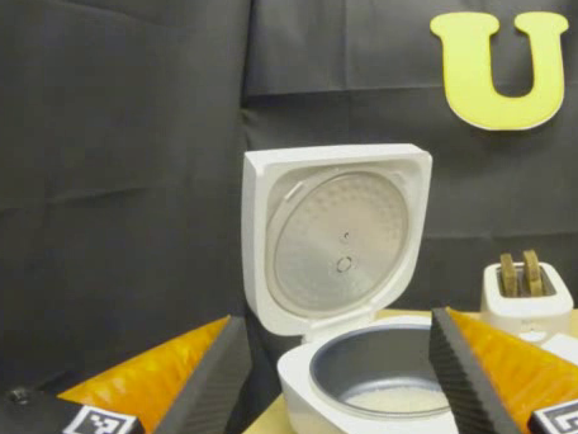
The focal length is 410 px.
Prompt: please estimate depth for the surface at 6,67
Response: Approx. 20.9 inches

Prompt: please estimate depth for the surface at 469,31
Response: Approx. 32.0 inches

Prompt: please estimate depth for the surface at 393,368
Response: Approx. 20.6 inches

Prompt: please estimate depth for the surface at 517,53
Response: Approx. 30.8 inches

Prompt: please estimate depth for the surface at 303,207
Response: Approx. 17.8 inches

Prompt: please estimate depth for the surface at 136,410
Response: Approx. 3.7 inches

